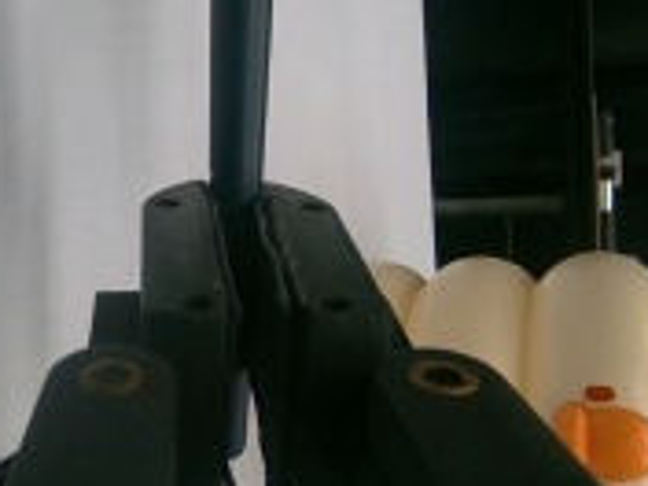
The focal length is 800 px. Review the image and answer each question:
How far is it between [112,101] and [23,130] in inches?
1.13

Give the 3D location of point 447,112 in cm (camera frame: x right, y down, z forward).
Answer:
(25.4, -28.1, 179.5)

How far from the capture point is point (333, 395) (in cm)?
8.0

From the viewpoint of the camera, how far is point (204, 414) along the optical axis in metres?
0.078

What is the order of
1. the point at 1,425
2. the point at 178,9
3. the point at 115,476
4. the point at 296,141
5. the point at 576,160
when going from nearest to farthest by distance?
the point at 115,476 < the point at 1,425 < the point at 178,9 < the point at 296,141 < the point at 576,160

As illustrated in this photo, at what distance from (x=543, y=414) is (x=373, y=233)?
146 millimetres

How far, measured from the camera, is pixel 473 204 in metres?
1.687

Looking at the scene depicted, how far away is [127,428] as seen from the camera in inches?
2.45

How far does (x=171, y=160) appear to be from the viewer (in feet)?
0.585

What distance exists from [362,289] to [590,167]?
1.120 meters

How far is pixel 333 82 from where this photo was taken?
0.292 meters

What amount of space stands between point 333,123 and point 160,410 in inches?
9.16

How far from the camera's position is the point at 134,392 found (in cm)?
6.7

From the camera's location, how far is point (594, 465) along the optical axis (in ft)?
0.647

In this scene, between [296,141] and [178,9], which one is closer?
[178,9]

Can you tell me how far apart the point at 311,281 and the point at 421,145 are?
0.357 meters

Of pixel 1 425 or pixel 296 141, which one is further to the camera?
pixel 296 141

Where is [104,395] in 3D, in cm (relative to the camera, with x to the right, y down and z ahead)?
(-1.9, 1.3, 6.6)

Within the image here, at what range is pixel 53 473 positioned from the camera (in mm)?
56

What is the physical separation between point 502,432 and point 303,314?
0.021m

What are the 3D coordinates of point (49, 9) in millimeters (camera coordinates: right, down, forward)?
(-49, -43, 138)

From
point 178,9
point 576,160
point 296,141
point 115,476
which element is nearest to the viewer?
point 115,476

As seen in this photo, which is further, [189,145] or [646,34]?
[646,34]
